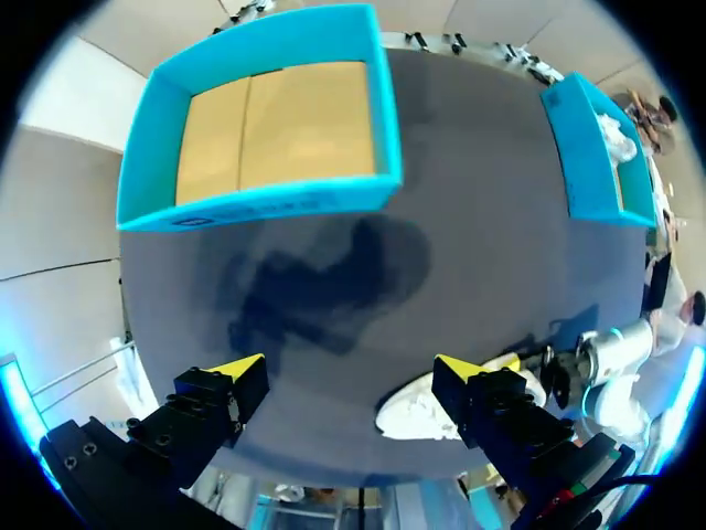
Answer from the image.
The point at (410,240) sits 33.0 cm from the camera.
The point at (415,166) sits 31.6 cm from the camera.
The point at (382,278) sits 33.7 cm from the camera.
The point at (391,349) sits 34.9 cm from the camera.
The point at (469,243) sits 32.8 cm from the camera.
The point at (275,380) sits 36.2 cm from the camera.
